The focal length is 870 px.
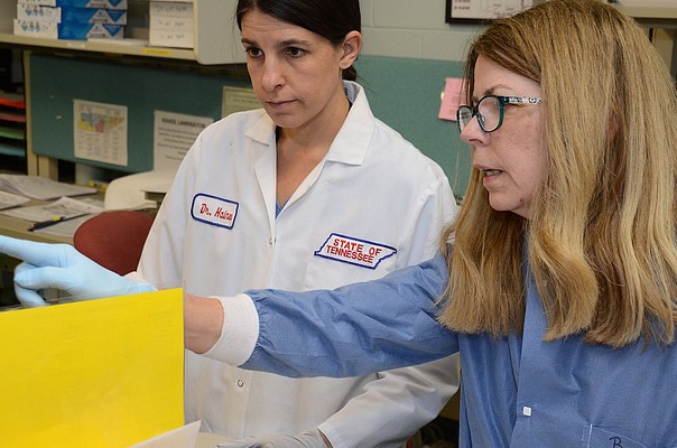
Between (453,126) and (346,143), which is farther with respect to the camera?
(453,126)

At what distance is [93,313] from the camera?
72 centimetres

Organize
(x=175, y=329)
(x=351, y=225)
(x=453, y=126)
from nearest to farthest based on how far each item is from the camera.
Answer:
(x=175, y=329), (x=351, y=225), (x=453, y=126)

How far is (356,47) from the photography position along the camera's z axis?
1.71m

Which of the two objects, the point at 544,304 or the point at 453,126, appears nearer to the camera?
the point at 544,304

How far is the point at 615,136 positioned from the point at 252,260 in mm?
784

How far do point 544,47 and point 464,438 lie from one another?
56 cm

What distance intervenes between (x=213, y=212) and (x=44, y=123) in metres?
2.05

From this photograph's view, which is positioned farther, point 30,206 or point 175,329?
point 30,206

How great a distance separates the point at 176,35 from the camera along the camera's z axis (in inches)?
105

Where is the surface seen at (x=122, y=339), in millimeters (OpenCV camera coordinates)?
(-182, 98, 742)

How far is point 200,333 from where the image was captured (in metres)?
1.10

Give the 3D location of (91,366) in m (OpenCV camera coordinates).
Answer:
(-0.21, 0.12, 0.73)

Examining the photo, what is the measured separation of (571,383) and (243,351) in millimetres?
421

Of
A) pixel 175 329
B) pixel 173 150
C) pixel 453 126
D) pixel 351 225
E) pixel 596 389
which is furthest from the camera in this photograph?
pixel 173 150

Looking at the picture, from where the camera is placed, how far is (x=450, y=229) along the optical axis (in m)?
1.30

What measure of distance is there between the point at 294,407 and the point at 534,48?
32.2 inches

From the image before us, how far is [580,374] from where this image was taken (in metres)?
1.08

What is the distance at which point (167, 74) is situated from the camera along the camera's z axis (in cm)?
318

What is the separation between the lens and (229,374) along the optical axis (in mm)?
1611

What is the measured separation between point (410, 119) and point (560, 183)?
5.71 feet

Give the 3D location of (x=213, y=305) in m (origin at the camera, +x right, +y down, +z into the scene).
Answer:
(-0.16, 0.10, 1.13)

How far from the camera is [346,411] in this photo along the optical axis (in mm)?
1431
